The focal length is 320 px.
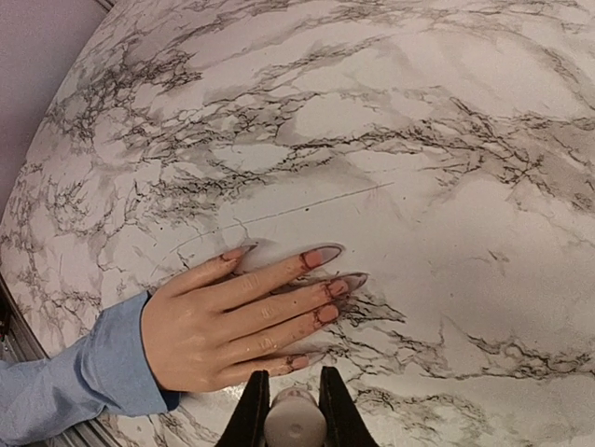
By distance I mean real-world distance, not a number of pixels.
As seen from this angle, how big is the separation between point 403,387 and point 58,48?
3.162 feet

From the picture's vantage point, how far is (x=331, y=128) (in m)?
0.23

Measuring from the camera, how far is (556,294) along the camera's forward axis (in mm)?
143

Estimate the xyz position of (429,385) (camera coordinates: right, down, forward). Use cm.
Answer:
(7.6, 9.3, 15.8)

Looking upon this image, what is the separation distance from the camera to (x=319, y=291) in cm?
18.8

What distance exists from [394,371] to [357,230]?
0.298 ft

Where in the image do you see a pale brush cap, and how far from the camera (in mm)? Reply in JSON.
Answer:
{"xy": [296, 424], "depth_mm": 64}

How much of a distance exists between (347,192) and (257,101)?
126 millimetres

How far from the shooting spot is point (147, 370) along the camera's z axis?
0.19m

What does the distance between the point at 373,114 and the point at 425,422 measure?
208 millimetres

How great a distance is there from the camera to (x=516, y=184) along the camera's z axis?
0.17 metres

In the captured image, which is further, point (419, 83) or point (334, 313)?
point (419, 83)

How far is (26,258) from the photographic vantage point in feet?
1.29

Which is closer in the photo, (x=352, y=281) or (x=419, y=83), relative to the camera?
(x=352, y=281)

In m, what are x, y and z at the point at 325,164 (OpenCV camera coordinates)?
(0.020, -0.042, 0.226)

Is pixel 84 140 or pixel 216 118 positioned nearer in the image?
pixel 216 118

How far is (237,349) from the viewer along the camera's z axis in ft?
0.60

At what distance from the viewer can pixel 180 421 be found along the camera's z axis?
0.21 metres
